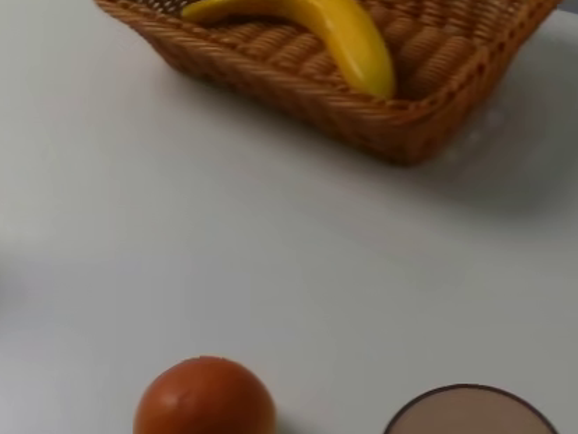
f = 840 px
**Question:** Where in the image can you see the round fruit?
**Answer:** (207, 427)

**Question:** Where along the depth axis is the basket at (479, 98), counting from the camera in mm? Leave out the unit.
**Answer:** 553

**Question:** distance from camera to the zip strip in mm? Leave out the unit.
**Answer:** No zip strip in view.

